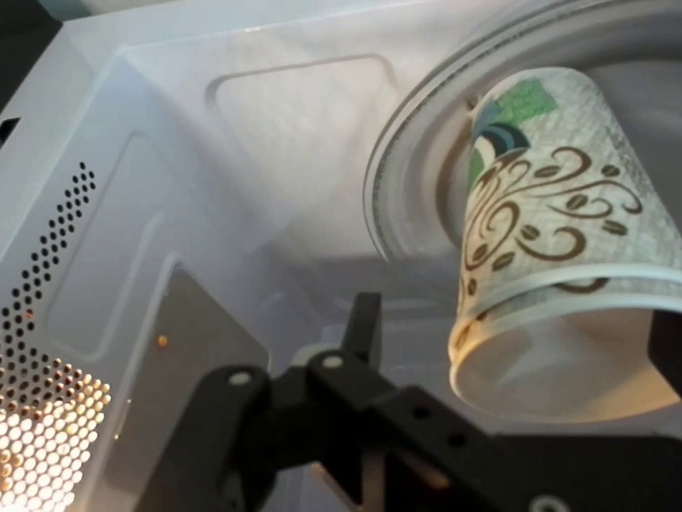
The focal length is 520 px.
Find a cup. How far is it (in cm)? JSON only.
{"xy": [579, 260], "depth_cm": 14.1}
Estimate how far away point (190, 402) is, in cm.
10.1
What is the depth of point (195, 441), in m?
0.090
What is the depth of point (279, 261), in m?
0.347
